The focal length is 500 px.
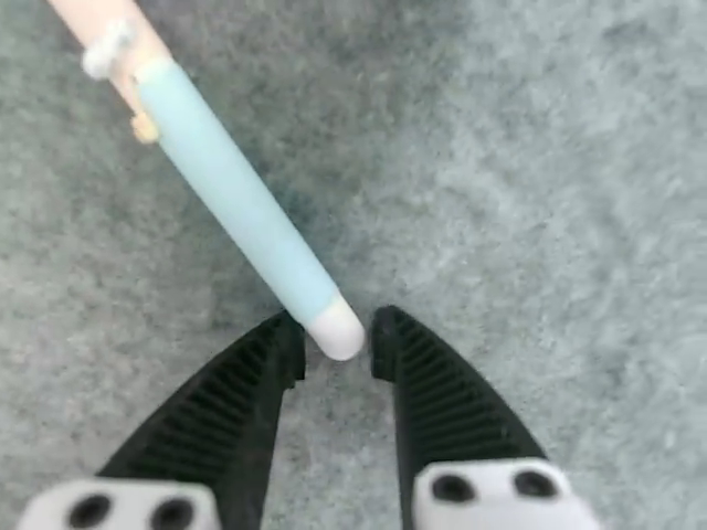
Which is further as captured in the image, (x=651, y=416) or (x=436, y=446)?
(x=651, y=416)

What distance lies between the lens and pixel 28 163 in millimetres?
110

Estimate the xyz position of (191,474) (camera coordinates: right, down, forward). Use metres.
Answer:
(-0.025, 0.034, 0.081)

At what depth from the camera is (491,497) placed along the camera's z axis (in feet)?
0.239

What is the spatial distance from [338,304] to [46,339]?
2.88 inches

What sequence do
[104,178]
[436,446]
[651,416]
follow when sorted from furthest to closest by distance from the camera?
1. [651,416]
2. [104,178]
3. [436,446]

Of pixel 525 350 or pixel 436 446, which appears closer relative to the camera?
pixel 436 446

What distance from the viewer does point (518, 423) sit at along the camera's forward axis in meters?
0.091

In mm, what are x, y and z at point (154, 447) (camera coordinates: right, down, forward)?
(-33, 32, 86)

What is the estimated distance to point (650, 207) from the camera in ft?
0.370

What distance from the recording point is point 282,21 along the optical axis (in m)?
0.100

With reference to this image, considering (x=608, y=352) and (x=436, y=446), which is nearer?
(x=436, y=446)

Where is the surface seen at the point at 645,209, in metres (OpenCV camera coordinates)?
(0.067, -0.012, 0.113)

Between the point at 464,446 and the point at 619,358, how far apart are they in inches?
2.44

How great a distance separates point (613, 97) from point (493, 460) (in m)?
0.077

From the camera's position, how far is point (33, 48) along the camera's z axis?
0.101 meters

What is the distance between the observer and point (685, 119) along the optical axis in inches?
4.19

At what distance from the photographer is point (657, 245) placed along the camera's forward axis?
0.116 meters

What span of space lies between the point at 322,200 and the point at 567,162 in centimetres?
5.4

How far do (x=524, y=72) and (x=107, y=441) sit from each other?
136mm

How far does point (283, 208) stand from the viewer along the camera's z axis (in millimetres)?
113

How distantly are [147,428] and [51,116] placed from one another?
0.068 m

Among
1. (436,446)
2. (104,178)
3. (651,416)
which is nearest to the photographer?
(436,446)
